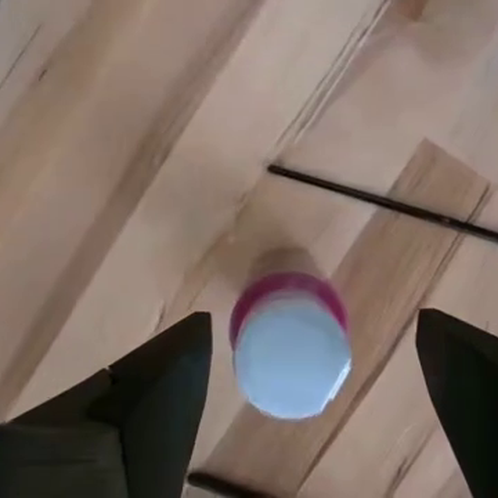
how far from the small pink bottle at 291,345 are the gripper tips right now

Looks like 12 mm.

